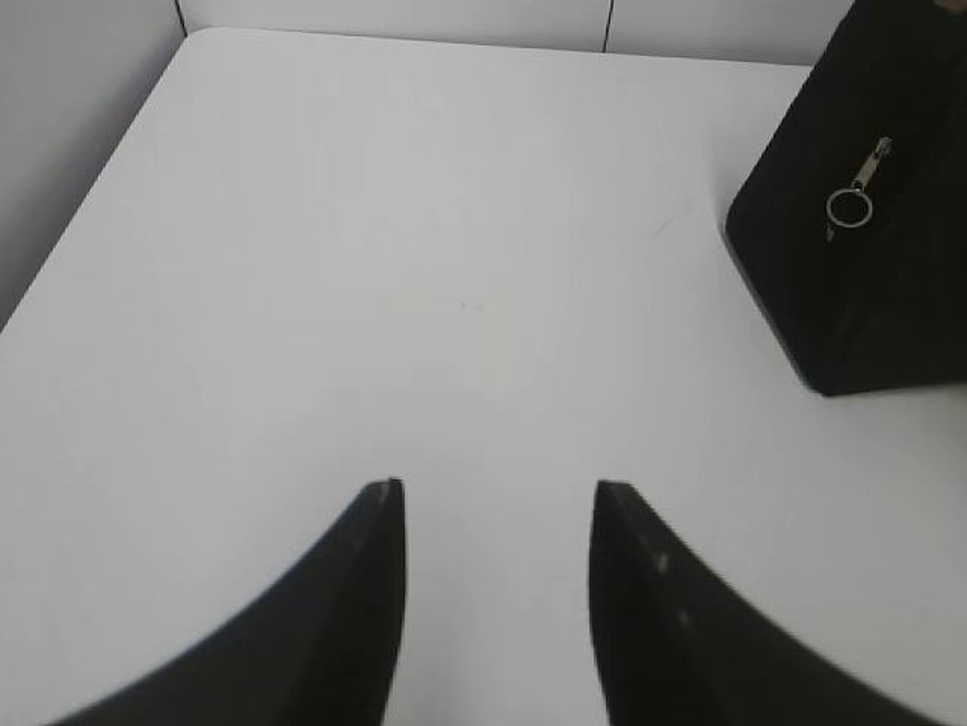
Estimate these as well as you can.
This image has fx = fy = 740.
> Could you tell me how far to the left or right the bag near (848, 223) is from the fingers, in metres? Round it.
right 0.20
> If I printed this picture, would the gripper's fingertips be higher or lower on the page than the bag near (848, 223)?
lower
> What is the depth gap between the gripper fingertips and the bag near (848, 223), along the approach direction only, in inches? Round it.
12
